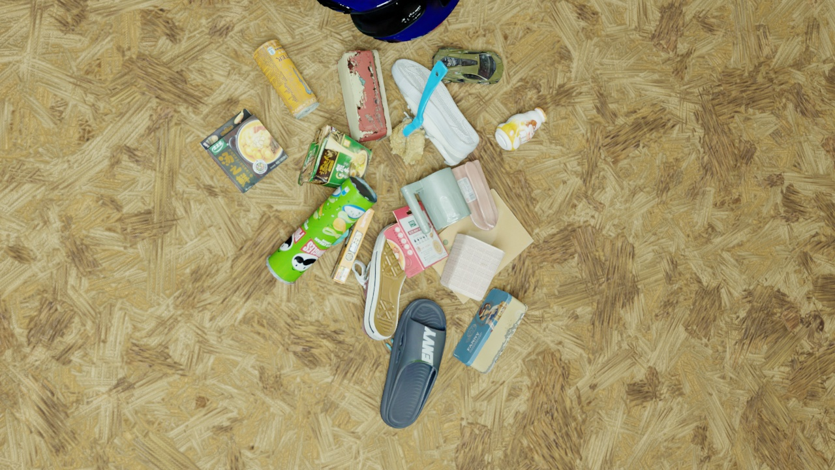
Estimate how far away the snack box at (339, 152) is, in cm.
115.0
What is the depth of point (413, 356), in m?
1.144
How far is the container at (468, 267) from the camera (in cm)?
120.6
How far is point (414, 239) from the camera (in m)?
1.152
